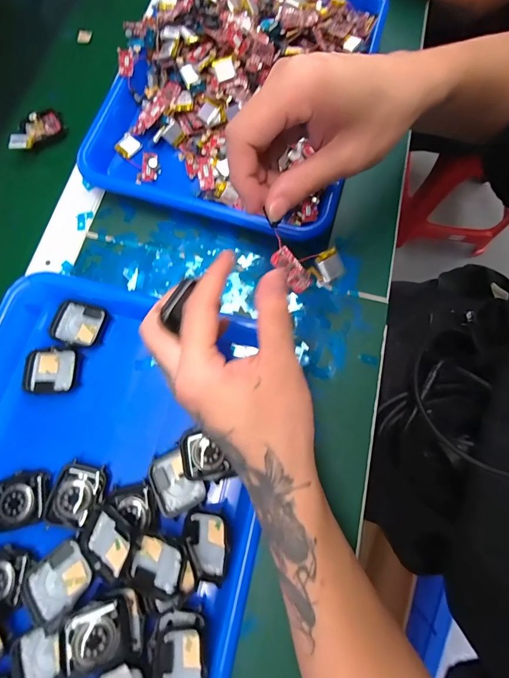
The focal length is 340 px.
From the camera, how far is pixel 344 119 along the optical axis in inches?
6.57

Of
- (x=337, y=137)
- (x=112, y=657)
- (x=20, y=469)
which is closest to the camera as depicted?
(x=337, y=137)

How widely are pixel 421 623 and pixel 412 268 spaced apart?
2.918 ft

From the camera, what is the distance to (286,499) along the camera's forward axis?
196 millimetres

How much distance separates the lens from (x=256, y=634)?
28.6 cm

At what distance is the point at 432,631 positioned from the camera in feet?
2.241

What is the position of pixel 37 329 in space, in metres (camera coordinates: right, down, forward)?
(-0.188, -0.012, 0.303)

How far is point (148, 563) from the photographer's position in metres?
0.274

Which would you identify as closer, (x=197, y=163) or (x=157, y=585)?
(x=157, y=585)

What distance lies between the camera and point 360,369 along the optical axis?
1.001ft

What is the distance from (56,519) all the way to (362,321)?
11.43 inches

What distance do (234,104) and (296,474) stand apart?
12.25 inches

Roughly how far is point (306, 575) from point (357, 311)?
20.1 centimetres

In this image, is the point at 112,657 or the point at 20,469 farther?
the point at 20,469

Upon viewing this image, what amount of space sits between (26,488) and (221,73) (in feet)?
1.257

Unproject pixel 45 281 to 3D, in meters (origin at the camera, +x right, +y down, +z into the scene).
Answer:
(-0.181, -0.053, 0.297)

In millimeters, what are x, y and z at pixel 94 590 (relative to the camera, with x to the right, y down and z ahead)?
(-113, 175, 274)

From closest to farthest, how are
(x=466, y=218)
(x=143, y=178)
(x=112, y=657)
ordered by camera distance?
1. (x=112, y=657)
2. (x=143, y=178)
3. (x=466, y=218)

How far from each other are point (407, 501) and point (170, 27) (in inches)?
22.25

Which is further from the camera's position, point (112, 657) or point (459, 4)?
point (459, 4)

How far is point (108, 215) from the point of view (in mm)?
334

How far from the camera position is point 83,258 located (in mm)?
326

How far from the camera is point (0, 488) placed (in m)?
0.285
